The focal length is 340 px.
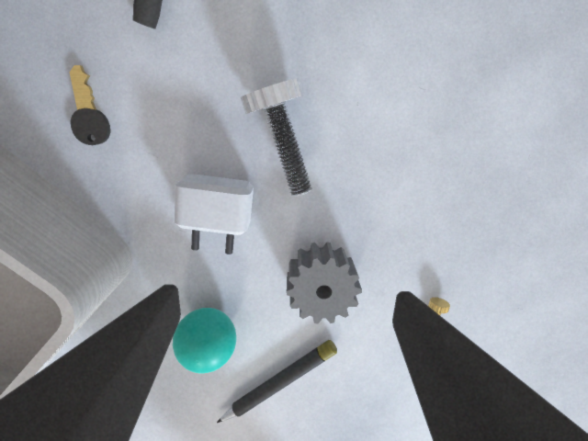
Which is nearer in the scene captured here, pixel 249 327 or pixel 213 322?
pixel 213 322

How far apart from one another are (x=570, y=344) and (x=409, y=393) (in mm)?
111

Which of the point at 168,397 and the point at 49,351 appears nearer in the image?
the point at 49,351

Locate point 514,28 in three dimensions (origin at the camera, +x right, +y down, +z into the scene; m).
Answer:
(0.108, -0.094, 0.169)

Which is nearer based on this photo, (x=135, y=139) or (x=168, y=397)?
(x=135, y=139)

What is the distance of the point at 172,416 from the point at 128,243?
137 mm

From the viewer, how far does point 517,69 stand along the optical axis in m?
0.175

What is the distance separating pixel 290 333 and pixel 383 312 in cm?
6.2

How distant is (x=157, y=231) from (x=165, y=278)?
0.032m

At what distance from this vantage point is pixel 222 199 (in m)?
0.173

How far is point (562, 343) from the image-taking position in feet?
0.754

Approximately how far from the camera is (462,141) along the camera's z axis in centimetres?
18.7

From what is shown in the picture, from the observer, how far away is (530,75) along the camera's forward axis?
176 millimetres

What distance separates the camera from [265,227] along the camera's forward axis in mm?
203

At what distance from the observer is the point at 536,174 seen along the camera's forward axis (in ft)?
0.633

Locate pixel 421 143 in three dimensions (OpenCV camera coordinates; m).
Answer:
(0.069, -0.042, 0.187)

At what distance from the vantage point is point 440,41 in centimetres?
17.1
